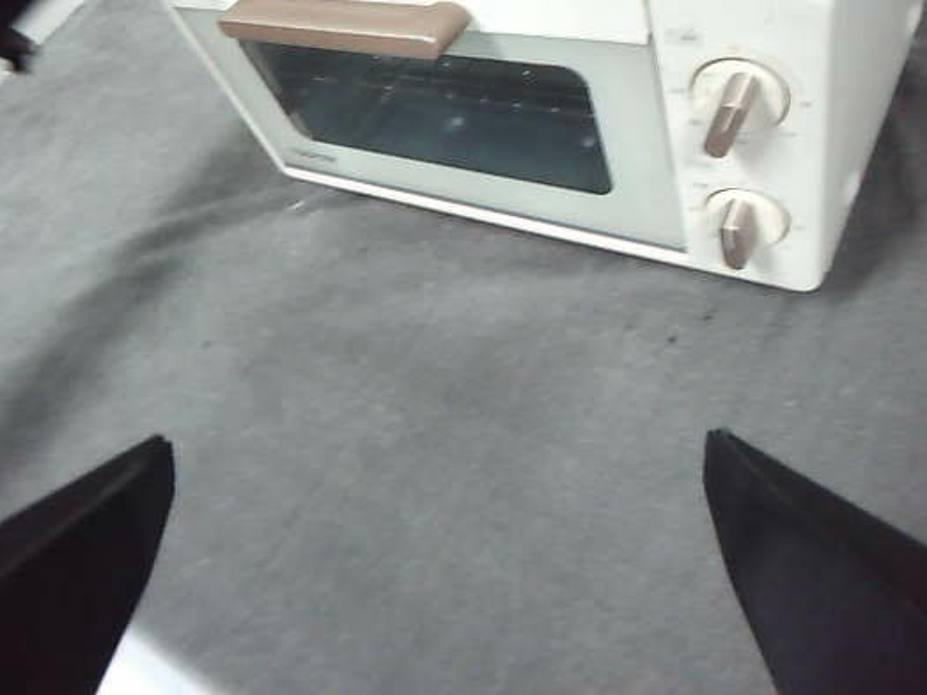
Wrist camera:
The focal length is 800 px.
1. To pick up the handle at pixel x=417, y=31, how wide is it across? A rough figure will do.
Around 1 in
